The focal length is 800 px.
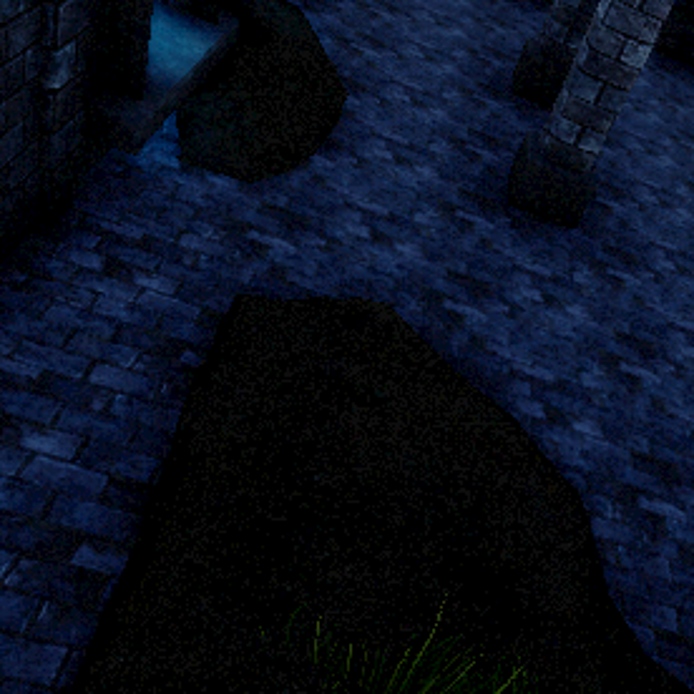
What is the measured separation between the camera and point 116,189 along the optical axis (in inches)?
240

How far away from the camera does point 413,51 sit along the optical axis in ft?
33.5

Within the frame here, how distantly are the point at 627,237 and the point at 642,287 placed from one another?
0.93 meters

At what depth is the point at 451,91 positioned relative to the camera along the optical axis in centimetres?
960

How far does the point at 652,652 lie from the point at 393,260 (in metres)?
3.56

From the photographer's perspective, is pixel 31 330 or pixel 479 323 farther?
pixel 479 323

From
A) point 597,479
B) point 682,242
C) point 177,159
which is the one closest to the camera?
point 597,479

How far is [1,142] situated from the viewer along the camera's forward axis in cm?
472

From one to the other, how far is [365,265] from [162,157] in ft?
5.72

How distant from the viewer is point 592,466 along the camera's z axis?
16.9ft

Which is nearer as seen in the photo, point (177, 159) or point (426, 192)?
point (177, 159)

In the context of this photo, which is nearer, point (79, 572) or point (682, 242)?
point (79, 572)

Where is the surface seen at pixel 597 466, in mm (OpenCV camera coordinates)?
(1684, 802, 5151)

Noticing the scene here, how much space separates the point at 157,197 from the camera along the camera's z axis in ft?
20.2

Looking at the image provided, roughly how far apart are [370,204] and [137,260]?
222 cm

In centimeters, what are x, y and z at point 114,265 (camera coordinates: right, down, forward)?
(-140, -47, 543)

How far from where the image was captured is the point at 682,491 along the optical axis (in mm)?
5183

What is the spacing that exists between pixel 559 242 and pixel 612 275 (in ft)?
1.92

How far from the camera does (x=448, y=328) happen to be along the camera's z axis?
19.4 ft

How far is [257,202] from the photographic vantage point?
21.3 feet

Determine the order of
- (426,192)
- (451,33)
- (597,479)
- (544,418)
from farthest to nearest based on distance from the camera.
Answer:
1. (451,33)
2. (426,192)
3. (544,418)
4. (597,479)

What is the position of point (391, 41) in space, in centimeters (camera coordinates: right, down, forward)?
(61, -362, 1023)

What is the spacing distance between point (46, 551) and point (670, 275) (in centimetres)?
623
